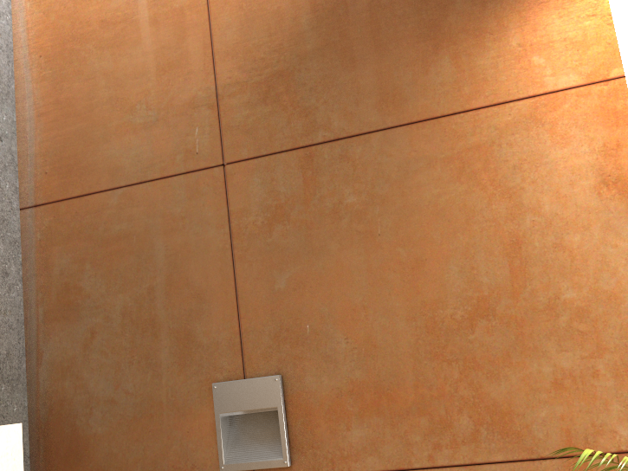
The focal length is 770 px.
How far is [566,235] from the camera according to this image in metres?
2.07

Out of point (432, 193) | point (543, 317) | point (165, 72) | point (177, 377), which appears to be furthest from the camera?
point (165, 72)

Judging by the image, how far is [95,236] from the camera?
256 centimetres

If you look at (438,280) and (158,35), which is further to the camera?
(158,35)

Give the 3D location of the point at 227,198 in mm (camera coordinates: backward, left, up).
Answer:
(-2423, 274, 117)

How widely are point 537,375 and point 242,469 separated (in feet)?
2.91

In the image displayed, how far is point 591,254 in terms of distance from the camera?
80.6 inches

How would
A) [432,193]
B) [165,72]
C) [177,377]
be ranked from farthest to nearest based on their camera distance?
[165,72], [177,377], [432,193]

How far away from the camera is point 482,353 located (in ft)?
6.91

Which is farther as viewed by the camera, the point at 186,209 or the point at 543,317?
the point at 186,209

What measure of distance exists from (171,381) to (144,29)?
3.90 ft

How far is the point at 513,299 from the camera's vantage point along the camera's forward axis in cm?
210

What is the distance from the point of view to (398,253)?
222 cm

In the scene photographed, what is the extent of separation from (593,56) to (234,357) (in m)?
1.35

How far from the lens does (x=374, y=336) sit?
2.21 meters

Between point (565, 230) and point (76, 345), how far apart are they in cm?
157

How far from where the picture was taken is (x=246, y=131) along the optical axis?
2.44m

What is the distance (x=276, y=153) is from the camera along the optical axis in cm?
239

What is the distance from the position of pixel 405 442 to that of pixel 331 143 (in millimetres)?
899

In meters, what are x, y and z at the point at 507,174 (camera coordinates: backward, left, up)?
(-2.15, -0.54, 0.17)

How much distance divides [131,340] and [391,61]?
3.93 ft

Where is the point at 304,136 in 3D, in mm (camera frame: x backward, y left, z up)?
(-2367, 30, 307)
